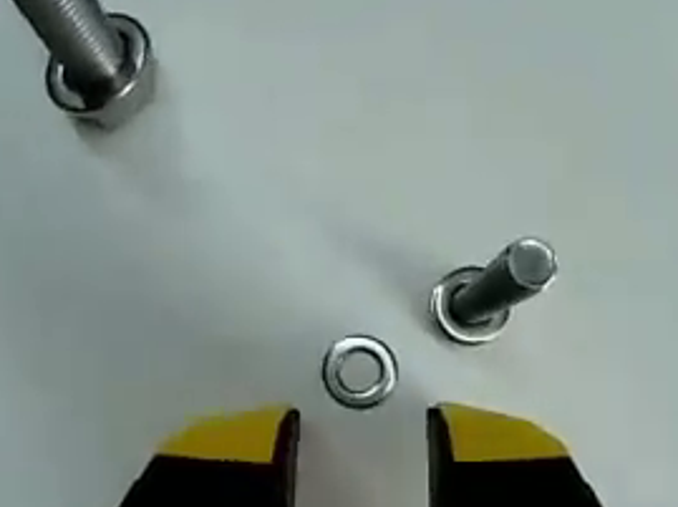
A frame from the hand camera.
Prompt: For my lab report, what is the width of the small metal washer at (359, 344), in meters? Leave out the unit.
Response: 0.019

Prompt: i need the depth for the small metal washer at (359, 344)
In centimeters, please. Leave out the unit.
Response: 13.6

